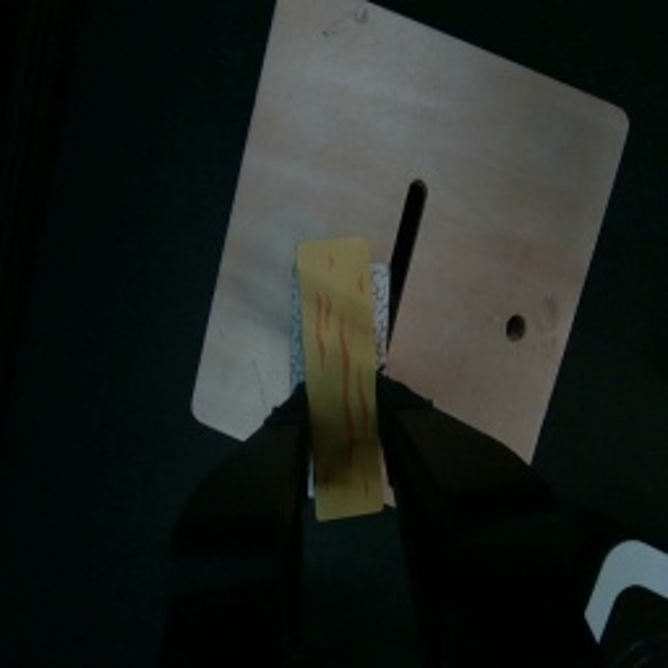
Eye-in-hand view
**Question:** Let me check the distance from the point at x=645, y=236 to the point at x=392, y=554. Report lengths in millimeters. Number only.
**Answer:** 225

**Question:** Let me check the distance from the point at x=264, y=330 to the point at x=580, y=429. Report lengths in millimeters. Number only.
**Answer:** 214

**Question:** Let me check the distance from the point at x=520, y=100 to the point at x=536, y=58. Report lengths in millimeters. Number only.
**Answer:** 83

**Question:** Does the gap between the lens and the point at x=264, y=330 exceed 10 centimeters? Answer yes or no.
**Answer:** Yes.

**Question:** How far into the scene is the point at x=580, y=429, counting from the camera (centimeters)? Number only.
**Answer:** 26.9

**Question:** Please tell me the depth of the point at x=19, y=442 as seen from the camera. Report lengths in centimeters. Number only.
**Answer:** 29.5

